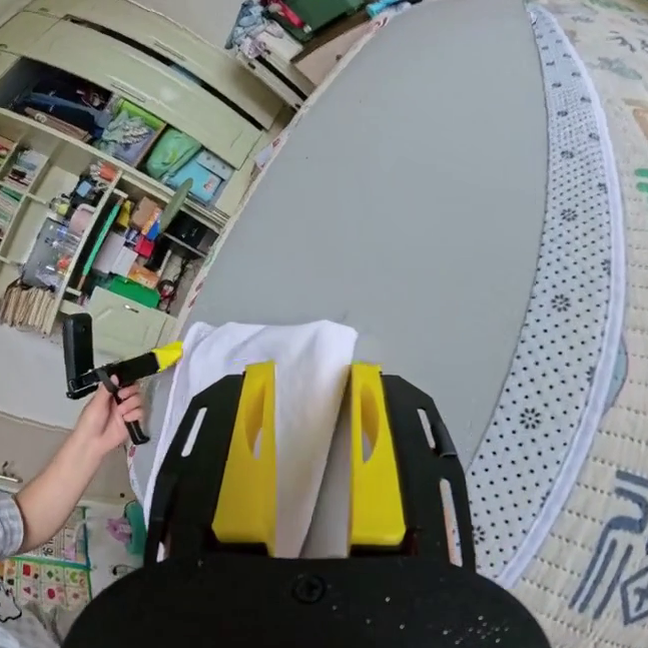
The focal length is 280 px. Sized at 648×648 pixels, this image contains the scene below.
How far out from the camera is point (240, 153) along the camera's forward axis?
268.2 centimetres

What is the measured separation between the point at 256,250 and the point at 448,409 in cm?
41.6

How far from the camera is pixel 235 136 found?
2.587 m

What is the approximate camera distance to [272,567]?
4.1 centimetres

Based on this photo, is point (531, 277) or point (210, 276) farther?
point (210, 276)

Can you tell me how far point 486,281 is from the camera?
209 mm

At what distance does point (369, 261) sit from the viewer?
0.301 metres

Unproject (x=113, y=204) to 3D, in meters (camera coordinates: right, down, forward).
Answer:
(-1.947, -1.213, 2.152)

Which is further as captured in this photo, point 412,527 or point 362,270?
point 362,270

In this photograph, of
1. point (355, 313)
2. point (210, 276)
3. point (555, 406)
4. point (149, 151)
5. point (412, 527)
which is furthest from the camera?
point (149, 151)

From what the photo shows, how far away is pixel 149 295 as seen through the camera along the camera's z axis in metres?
2.618

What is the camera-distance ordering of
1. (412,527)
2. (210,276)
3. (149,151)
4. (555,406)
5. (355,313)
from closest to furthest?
(412,527), (555,406), (355,313), (210,276), (149,151)

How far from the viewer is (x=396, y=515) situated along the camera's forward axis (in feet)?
0.189

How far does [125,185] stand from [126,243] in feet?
2.011

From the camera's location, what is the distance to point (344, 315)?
29.1 centimetres

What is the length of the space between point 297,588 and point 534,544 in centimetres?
14.3

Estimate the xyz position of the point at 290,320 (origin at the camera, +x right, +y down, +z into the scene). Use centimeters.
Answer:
(-4.0, -0.4, 34.4)

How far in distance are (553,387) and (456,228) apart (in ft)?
0.537

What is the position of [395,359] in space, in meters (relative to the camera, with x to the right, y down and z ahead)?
(0.060, 0.028, 0.233)

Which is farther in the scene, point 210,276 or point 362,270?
point 210,276

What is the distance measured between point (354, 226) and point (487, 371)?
23.5cm

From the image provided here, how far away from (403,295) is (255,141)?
3.282m

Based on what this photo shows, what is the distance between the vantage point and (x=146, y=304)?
100.44 inches
